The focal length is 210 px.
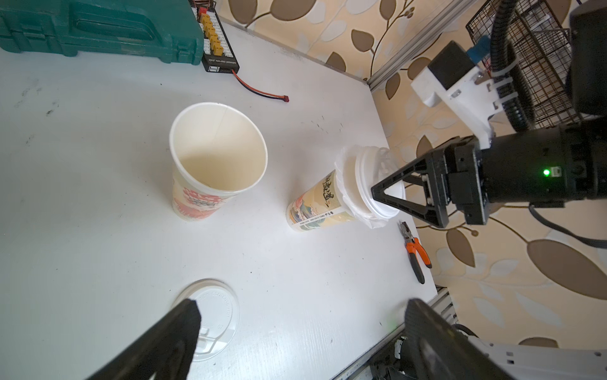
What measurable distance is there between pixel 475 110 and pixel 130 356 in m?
0.265

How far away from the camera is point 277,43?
58.1 cm

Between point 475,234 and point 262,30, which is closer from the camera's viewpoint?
point 262,30

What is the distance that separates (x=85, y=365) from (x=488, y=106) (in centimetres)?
45.4

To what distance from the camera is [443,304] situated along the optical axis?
2.055 feet

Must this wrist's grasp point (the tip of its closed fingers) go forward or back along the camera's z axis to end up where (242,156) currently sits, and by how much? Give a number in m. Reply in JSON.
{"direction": "forward", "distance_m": 0.150}

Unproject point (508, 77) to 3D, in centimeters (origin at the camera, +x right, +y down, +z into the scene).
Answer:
(15.7, -8.0, 16.1)

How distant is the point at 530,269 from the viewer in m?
0.524

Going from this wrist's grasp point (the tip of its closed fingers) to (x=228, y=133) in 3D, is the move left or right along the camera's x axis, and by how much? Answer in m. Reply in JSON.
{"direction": "left", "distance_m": 0.082}

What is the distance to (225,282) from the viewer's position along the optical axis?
0.315 meters

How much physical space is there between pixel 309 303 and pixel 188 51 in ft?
1.519

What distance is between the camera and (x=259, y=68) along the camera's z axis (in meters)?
0.496

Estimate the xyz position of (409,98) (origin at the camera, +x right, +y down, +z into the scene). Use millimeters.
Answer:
(380, -303, 749)

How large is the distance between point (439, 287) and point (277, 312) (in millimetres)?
598

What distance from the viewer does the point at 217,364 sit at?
0.917 ft

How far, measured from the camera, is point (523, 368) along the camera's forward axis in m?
0.296

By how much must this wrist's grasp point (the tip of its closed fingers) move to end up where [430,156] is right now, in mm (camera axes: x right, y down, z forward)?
(114, -78, 95)

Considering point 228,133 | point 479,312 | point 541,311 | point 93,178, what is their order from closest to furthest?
point 228,133, point 93,178, point 541,311, point 479,312

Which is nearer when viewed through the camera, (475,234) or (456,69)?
(456,69)

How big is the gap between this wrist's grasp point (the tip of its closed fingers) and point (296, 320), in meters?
0.305

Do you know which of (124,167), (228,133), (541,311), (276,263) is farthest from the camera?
(541,311)

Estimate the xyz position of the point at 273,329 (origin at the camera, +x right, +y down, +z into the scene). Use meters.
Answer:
(-0.045, 0.206, 0.333)

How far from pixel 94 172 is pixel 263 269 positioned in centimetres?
26.1

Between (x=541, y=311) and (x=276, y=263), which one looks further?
(x=541, y=311)

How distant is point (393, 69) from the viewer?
774mm

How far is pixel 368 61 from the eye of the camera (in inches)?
29.34

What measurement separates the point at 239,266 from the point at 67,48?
14.12 inches
